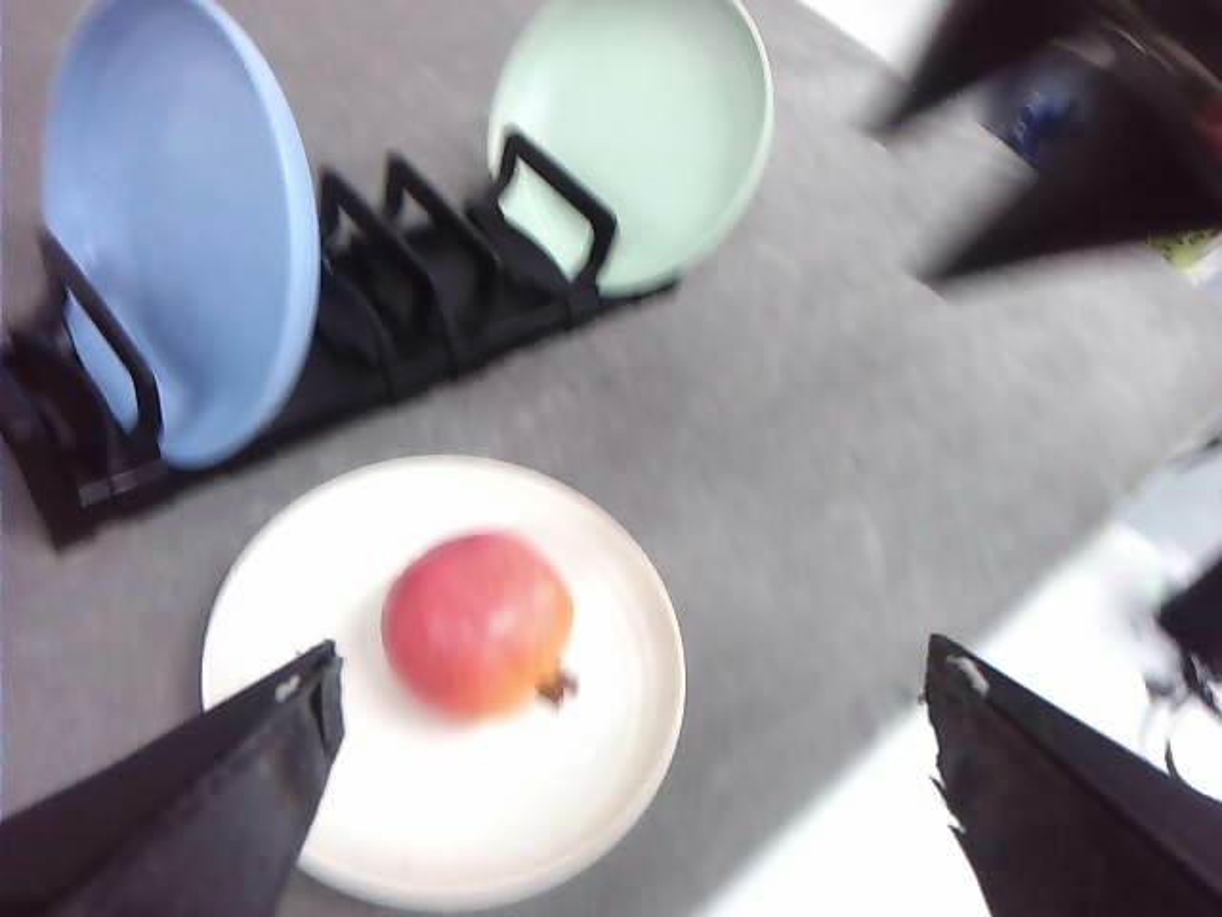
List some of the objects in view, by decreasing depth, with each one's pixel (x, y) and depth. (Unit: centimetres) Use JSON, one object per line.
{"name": "green plate", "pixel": [663, 109], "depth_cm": 57.0}
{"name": "black dish rack", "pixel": [417, 293], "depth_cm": 46.8}
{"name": "blue plate", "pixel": [178, 178], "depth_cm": 40.7}
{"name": "red pomegranate", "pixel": [478, 625], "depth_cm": 35.5}
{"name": "white plate", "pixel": [417, 809], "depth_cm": 35.4}

